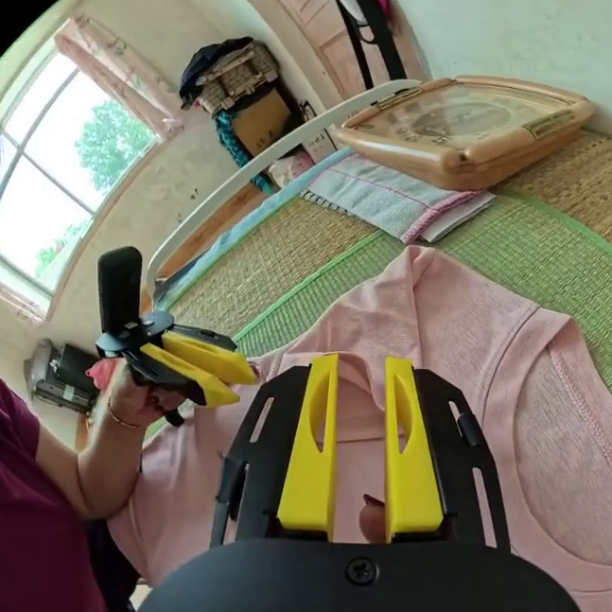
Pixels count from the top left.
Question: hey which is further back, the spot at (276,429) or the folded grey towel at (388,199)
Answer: the folded grey towel at (388,199)

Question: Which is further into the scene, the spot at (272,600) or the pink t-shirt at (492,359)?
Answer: the pink t-shirt at (492,359)

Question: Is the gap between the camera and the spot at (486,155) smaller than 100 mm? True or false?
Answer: false

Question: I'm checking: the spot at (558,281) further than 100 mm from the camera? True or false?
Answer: true

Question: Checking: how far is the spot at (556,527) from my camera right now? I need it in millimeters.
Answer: 85 mm

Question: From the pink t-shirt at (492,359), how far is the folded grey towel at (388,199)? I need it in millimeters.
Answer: 268 mm

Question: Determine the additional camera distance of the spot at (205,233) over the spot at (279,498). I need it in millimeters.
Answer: 2586 mm

